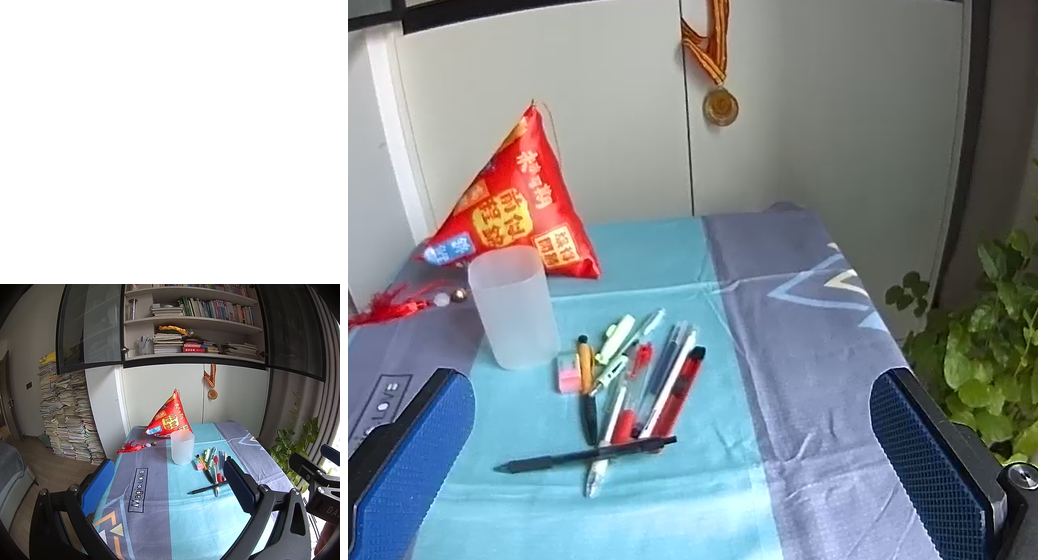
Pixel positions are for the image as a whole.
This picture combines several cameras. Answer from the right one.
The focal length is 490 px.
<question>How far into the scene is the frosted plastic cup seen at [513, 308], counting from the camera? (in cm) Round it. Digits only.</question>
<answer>40</answer>
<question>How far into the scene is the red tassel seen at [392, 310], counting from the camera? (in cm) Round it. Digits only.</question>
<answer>50</answer>
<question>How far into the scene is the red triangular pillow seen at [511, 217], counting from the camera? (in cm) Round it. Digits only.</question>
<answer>50</answer>
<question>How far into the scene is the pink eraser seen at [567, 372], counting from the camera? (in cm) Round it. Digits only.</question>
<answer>42</answer>
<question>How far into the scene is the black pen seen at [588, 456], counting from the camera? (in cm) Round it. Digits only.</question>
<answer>34</answer>
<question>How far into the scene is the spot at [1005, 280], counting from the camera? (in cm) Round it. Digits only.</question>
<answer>54</answer>
